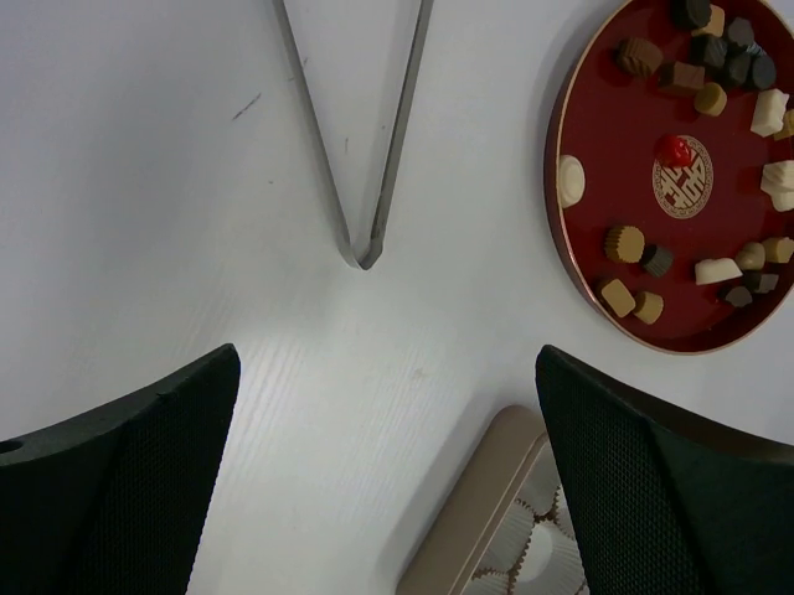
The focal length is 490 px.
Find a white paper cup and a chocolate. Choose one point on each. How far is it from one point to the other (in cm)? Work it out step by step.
White paper cup: pixel (505, 548), depth: about 36.2 cm
Chocolate: pixel (640, 58), depth: about 36.6 cm
Offset in the image plane: about 38.4 cm
Depth offset = 36.6 - 36.2 = 0.4 cm
Straight-line distance = sqrt(offset in the image plane^2 + depth offset^2) = sqrt(38.4^2 + 0.4^2) = 38.4 cm
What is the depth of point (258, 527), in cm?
32.3
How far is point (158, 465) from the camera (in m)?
0.097
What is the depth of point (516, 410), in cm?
36.9
